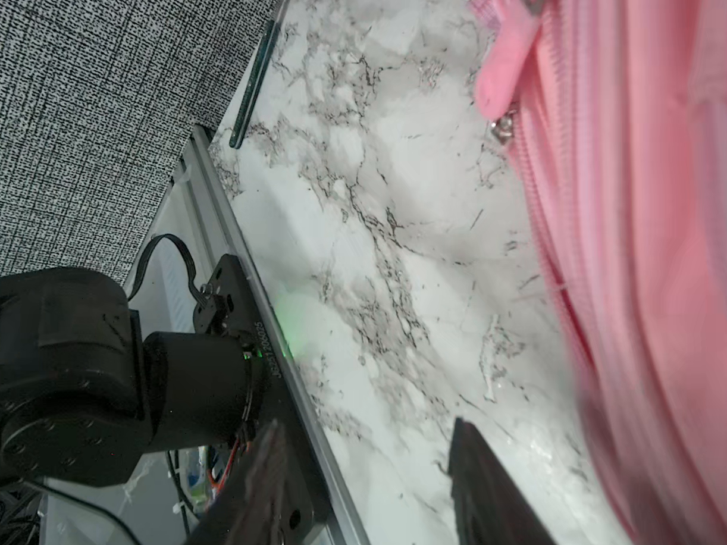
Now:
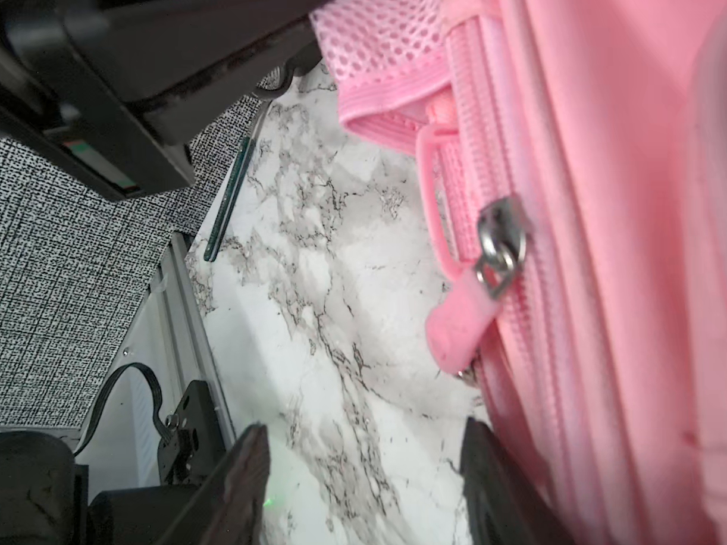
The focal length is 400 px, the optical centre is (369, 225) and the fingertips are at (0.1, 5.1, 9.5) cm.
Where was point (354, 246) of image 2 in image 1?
[389, 118]
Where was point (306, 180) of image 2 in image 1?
[336, 59]
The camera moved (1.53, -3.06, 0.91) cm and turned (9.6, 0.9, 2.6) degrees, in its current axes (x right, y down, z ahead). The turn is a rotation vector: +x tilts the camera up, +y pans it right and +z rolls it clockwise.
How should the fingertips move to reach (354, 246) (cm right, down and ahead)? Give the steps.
In image 1: (389, 118)
Lens distortion: small, but non-square pixels can throw off triangulation
Depth ~ 23.8 cm
Right of the camera = (x - centre x) * depth / focal length = (354 - 369) * 23.8 / 400 = -0.9 cm
Down from the camera = (y - centre y) * depth / focal length = (246 - 225) * 23.8 / 400 = 1.2 cm
Offset = (right, down, depth) - fingertips = (-0.9, 1.2, 23.8) - (0.1, 5.1, 9.5) = (-1.0, -3.9, 14.3) cm
If I closed now, would that point be between the fingertips? no
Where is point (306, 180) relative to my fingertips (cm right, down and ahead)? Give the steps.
In image 1: (336, 59)
Lens distortion: small, but non-square pixels can throw off triangulation
Depth ~ 30.3 cm
Right of the camera ~ -4.8 cm
Down from the camera ~ -3.2 cm
Offset = (right, down, depth) - fingertips = (-4.8, -3.2, 30.3) - (0.1, 5.1, 9.5) = (-4.9, -8.3, 20.8) cm
If I closed now, would that point be between the fingertips? no
